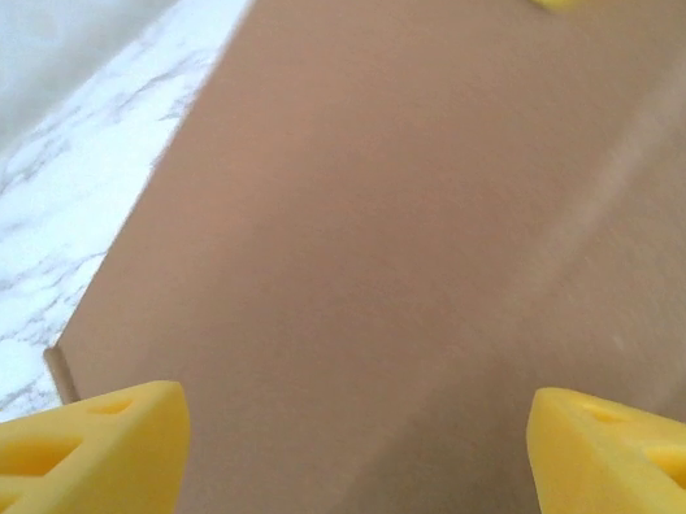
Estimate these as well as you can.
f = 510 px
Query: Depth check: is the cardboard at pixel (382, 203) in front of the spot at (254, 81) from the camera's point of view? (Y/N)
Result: Y.
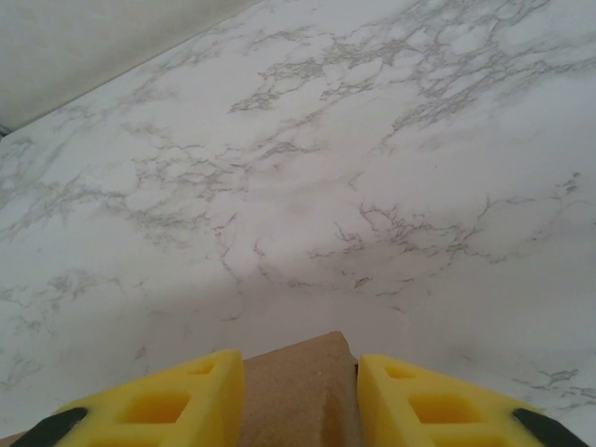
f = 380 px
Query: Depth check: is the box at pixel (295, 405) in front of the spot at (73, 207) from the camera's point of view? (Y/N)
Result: Y.
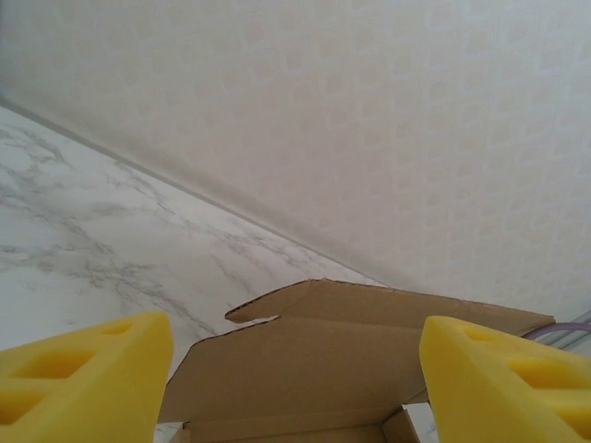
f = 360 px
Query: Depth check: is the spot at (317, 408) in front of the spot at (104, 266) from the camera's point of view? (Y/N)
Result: Y.
